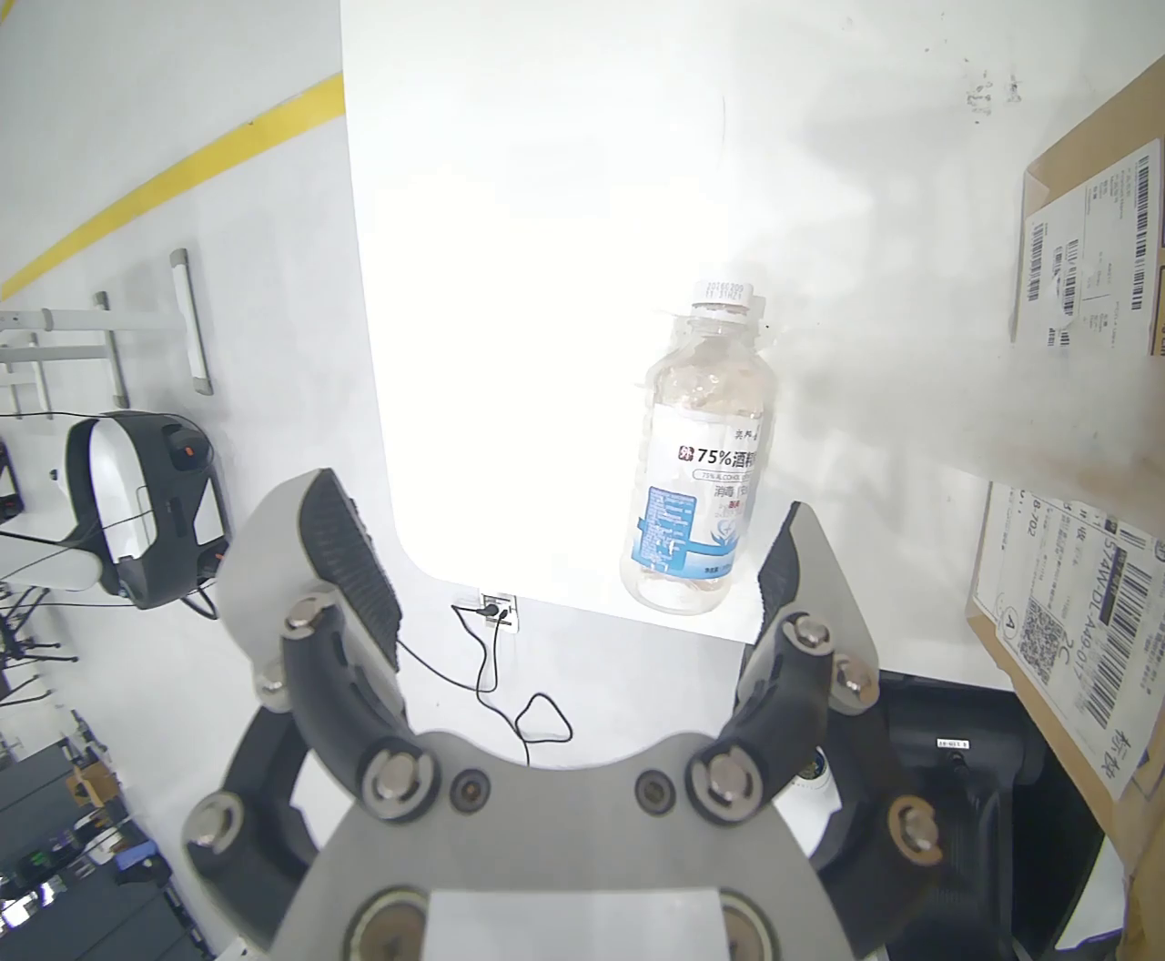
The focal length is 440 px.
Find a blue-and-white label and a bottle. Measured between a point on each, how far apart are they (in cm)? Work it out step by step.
Blue-and-white label: pixel (702, 459), depth ≈ 21.9 cm
Bottle: pixel (710, 389), depth ≈ 21.2 cm
Difference across the image ≈ 3.4 cm
Depth difference = 21.9 - 21.2 = 0.7 cm
Total distance = sqrt(difference across the image^2 + depth difference^2) = sqrt(3.4^2 + 0.7^2) = 3.5 cm
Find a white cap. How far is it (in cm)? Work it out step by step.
Location: (714, 295)
Opposite edges: (693, 293), (751, 296)
Size in pixels = sqrt((751 - 693)^2 + (296 - 293)^2) = 58 px
True size ≈ 2.8 cm
Depth = focal length * true size / size in pixels = 440 * 2.8 / 58 = 21.2 cm
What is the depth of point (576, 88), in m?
0.250
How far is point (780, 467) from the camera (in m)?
0.260
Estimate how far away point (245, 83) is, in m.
1.114
